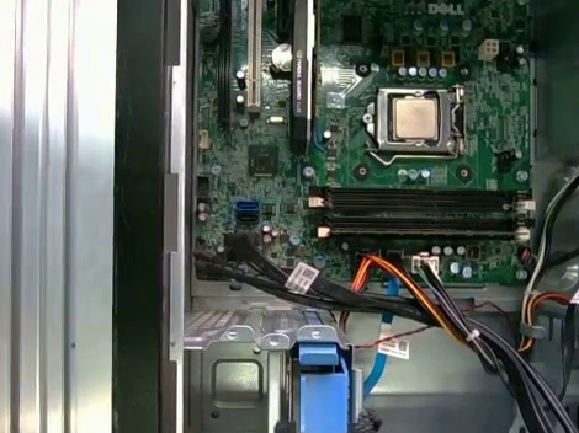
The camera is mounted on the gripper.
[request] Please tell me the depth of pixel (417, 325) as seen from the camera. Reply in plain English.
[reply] Roughly 30.9 cm.
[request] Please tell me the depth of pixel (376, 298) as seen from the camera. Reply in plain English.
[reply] Roughly 29.1 cm.
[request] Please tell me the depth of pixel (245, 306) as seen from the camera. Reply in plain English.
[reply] Roughly 34.8 cm.
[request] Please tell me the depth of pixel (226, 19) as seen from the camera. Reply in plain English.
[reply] Roughly 35.5 cm.
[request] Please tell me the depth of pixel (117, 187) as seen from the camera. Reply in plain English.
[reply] Roughly 19.3 cm.
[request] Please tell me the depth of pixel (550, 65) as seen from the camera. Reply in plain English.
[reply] Roughly 35.5 cm.
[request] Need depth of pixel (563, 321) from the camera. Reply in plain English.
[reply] I'd say 30.2 cm.
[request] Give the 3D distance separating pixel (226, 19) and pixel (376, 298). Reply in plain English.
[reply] Straight line: 22.1 cm.
